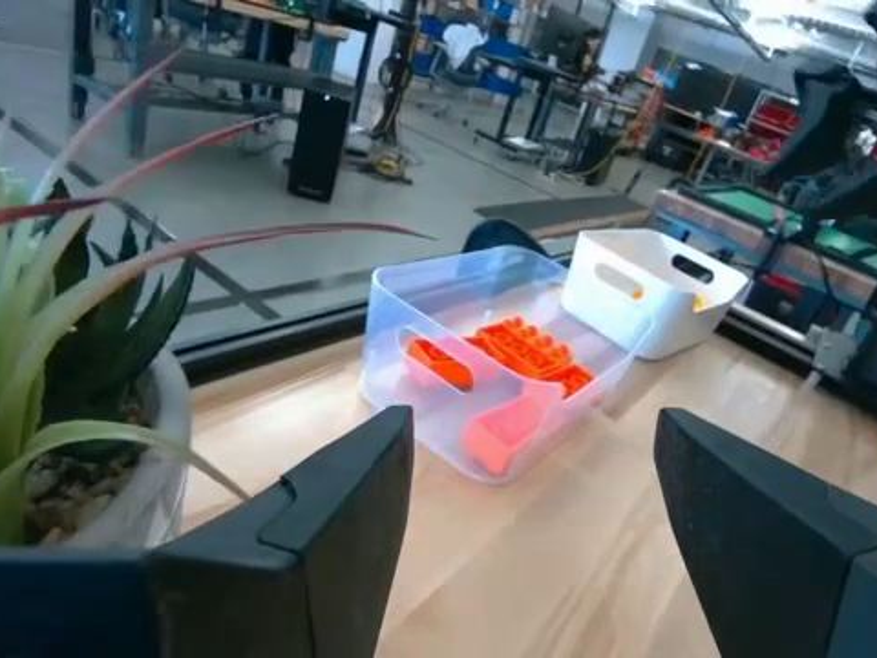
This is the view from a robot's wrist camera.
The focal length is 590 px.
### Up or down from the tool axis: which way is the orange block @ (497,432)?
Down.

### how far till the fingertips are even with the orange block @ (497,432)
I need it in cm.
19.6 centimetres.

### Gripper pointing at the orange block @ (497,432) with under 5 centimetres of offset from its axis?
No.

